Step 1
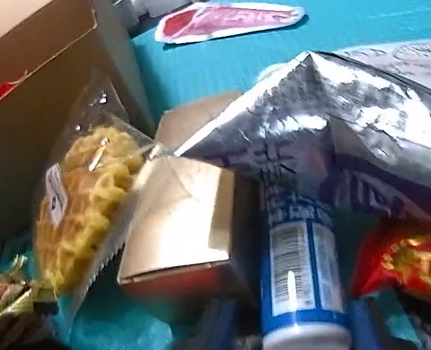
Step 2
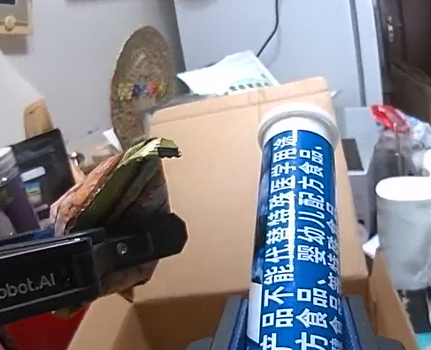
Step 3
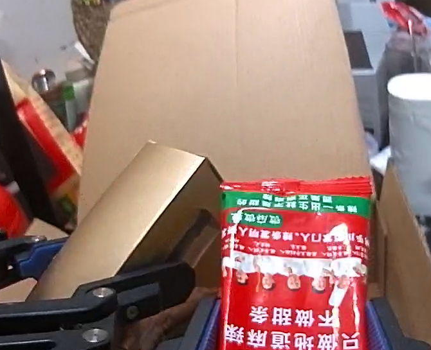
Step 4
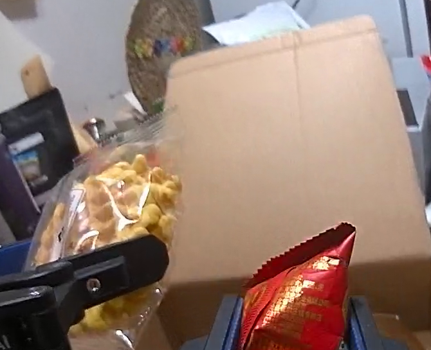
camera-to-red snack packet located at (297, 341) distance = 9.1cm
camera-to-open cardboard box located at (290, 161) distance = 31.6cm
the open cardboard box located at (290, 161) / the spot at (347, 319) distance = 22.5cm
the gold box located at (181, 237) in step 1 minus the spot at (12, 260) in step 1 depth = -10.5cm
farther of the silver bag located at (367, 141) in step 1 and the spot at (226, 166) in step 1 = the spot at (226, 166) in step 1
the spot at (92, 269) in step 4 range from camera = 12.1cm
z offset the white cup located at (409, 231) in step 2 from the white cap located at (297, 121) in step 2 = 24.9cm
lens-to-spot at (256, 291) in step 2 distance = 10.6cm
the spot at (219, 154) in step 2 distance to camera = 43.7cm
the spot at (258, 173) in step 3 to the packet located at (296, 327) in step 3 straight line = 16.9cm
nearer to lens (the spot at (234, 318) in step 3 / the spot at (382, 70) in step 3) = the spot at (234, 318) in step 3
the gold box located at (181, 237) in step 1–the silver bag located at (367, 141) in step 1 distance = 6.7cm
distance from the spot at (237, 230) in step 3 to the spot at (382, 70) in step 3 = 41.0cm
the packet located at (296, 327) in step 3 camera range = 10.5cm
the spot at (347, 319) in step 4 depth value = 9.8cm
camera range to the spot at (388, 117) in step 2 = 66.5cm
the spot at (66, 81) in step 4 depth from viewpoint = 63.7cm
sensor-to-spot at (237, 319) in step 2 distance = 10.3cm
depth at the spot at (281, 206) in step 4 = 30.2cm
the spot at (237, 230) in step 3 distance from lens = 13.0cm
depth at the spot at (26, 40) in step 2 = 62.3cm
